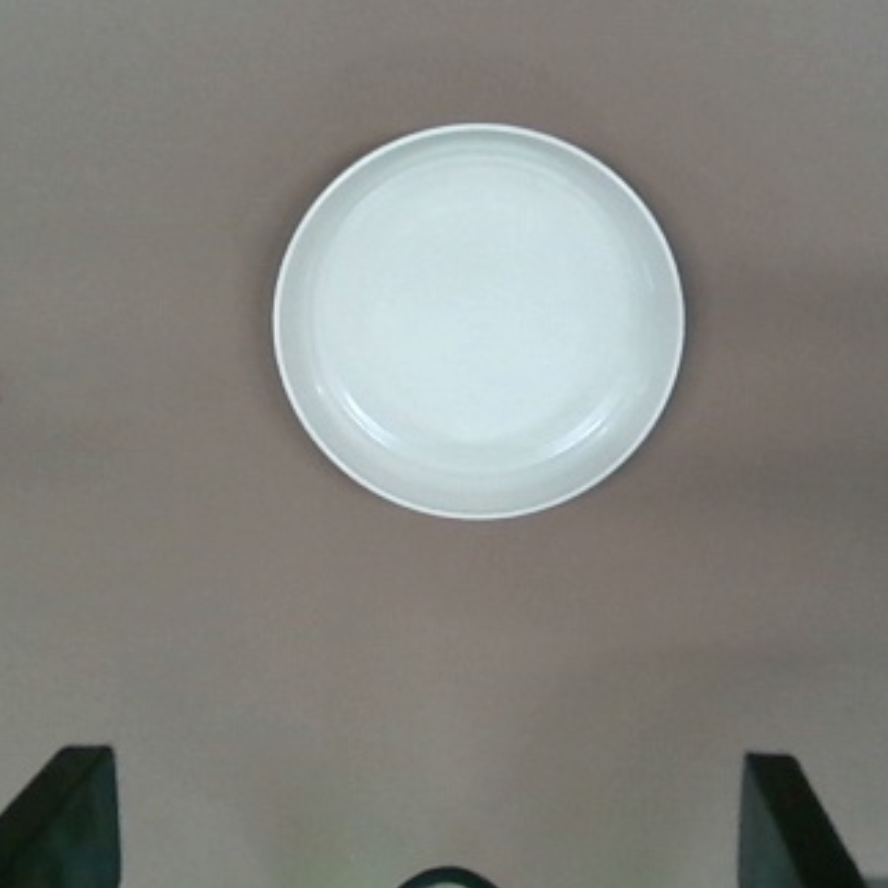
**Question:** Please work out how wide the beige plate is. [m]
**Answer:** ~0.200 m

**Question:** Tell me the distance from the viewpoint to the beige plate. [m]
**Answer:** ~0.532 m

